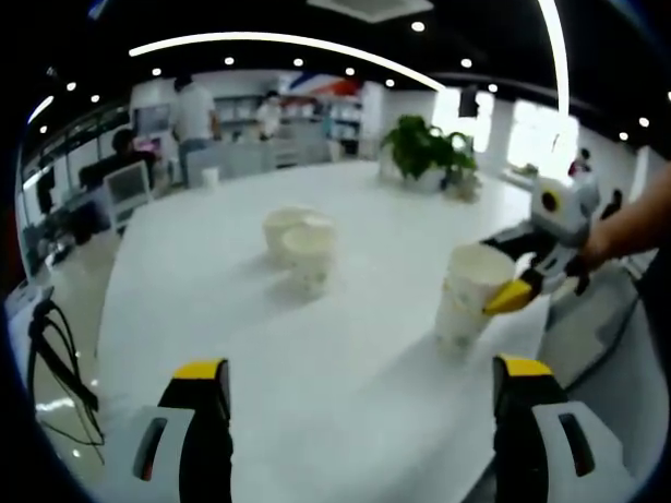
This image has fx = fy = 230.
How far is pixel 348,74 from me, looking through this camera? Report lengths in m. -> approx. 4.711 m
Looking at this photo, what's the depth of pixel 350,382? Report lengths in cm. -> approx. 21.5 cm
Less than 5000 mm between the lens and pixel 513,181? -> yes
